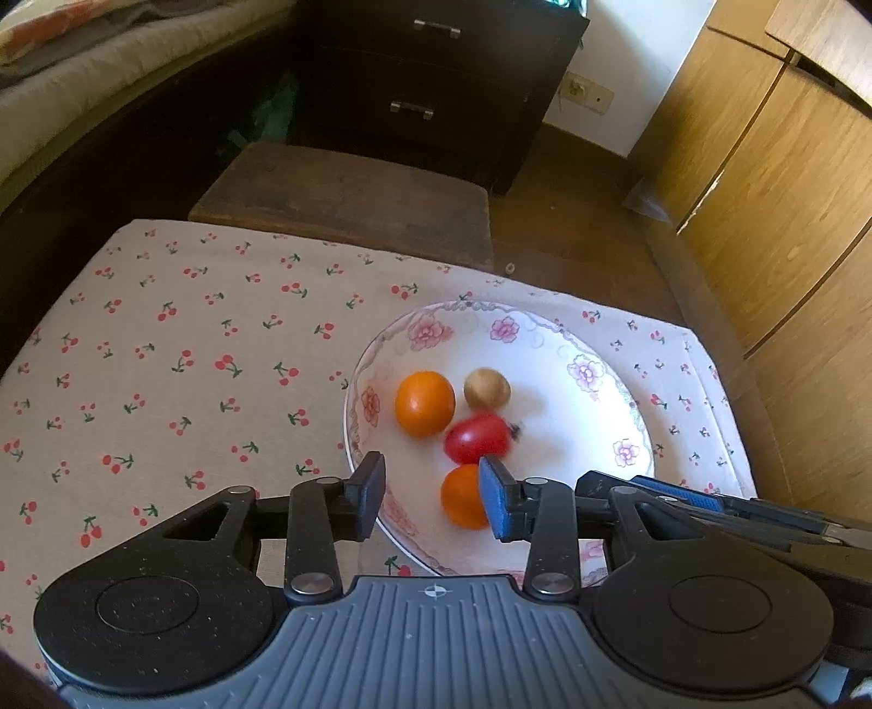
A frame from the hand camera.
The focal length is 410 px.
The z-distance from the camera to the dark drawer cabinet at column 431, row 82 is 0.686 meters.
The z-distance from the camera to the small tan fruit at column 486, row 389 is 0.234 meters.
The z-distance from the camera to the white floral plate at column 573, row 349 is 0.269 meters.
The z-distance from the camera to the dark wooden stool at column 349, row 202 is 0.345 meters.
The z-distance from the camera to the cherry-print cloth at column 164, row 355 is 0.211 meters.
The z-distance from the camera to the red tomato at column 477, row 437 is 0.203 meters.
